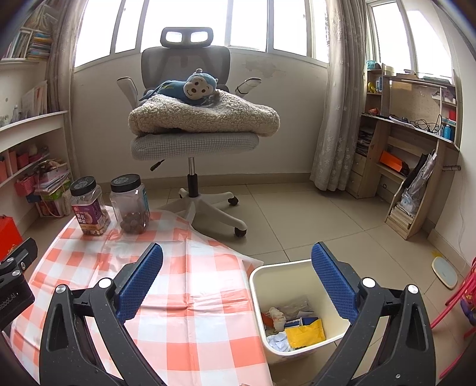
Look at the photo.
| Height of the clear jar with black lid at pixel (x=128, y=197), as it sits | 15.5 cm |
